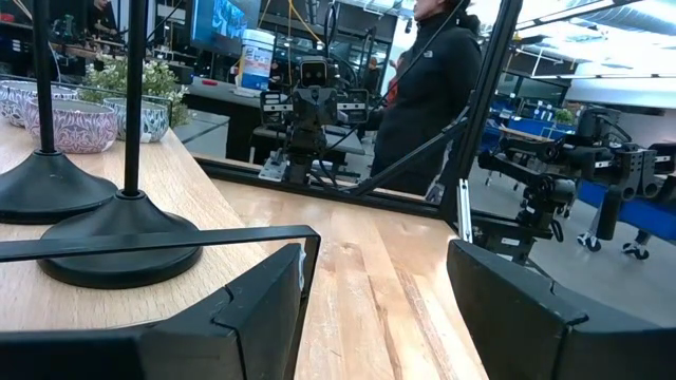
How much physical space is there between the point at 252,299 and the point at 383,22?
4.778 m

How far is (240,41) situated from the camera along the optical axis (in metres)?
1.300

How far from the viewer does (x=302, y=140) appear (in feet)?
2.379

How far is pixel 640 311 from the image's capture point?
249.4 cm

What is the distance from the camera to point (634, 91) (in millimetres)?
4506

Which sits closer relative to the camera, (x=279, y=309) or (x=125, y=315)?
(x=279, y=309)

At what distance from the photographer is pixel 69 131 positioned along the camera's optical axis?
0.882 ft

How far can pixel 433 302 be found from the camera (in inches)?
18.06

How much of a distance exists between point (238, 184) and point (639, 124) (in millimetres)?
5409

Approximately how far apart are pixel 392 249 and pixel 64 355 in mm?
572

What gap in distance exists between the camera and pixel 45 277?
13.7 centimetres

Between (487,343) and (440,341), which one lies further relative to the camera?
(440,341)

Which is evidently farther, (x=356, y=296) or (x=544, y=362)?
(x=356, y=296)

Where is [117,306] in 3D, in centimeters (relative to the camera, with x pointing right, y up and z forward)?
(-8.5, -4.3, 13.0)

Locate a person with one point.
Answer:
(432, 86)

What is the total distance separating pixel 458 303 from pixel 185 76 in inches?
46.10

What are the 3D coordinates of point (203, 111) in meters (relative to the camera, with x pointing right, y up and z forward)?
(-0.415, 0.249, 1.029)

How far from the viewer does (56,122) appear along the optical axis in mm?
264
